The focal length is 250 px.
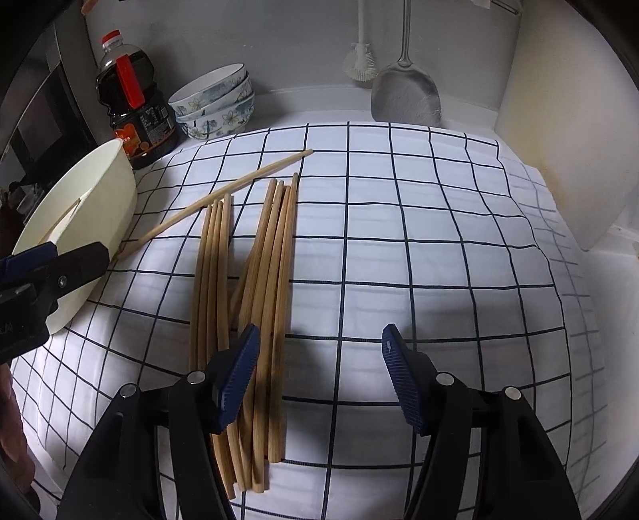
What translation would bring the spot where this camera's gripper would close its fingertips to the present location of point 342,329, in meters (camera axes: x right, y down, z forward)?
(0.012, -0.002, 0.020)

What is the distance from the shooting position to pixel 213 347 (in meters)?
0.143

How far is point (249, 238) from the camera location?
0.193 meters

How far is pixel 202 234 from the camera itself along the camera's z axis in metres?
0.195

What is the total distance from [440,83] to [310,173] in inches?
11.34

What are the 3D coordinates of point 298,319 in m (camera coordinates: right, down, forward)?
(-0.014, 0.029, 0.155)

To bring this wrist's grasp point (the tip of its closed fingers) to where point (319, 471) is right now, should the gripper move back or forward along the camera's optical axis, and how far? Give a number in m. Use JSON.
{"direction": "back", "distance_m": 0.026}

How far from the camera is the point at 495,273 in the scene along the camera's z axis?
0.516 feet

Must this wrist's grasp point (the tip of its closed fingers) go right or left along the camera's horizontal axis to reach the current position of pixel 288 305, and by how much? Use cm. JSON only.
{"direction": "left", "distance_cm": 2.3}

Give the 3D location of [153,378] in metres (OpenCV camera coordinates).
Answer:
(-0.119, 0.075, 0.134)

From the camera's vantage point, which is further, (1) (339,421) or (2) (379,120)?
(2) (379,120)

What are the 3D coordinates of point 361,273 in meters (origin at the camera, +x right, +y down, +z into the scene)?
(0.028, 0.001, 0.169)

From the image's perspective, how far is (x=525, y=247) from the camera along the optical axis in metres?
0.163

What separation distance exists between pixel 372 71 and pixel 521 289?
335 millimetres

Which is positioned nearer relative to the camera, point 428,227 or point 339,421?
point 339,421

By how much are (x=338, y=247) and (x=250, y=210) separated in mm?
89

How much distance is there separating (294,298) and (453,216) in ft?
0.498

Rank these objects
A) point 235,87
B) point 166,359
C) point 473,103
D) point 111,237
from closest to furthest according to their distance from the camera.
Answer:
point 166,359 → point 111,237 → point 235,87 → point 473,103

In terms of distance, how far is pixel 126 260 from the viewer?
193mm

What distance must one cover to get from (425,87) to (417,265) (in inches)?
9.50

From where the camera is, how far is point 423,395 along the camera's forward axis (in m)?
0.069

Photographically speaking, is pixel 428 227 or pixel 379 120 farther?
pixel 379 120

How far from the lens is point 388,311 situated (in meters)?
0.154

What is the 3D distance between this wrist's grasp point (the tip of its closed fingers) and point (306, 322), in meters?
0.026

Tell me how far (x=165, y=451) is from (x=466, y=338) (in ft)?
0.704

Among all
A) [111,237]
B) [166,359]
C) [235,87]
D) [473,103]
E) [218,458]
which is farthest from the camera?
[473,103]

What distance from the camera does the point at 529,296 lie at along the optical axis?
142 mm
